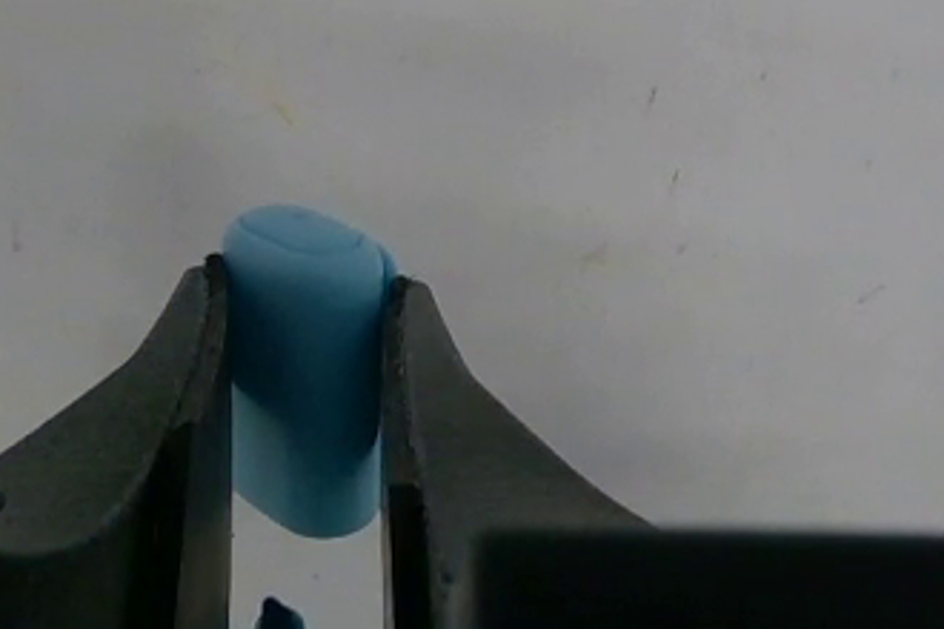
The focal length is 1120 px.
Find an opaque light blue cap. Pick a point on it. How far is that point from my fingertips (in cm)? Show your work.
Where the fingertips would meet: at (323, 300), depth: about 14.9 cm
Opaque light blue cap: at (304, 275), depth: about 13.4 cm
Ahead = object depth - fingertip depth = 13.4 - 14.9 = -1.5 cm
Right of the fingertips: about -0.2 cm
Down from the fingertips: about -0.5 cm
Total distance = sqrt(ahead^2 + right^2 + down^2) = sqrt((-1.5)^2 + (-0.2)^2 + (-0.5)^2) = 1.6 cm
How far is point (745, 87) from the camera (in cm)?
44.4
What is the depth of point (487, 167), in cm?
38.5
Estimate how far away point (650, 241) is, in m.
0.434
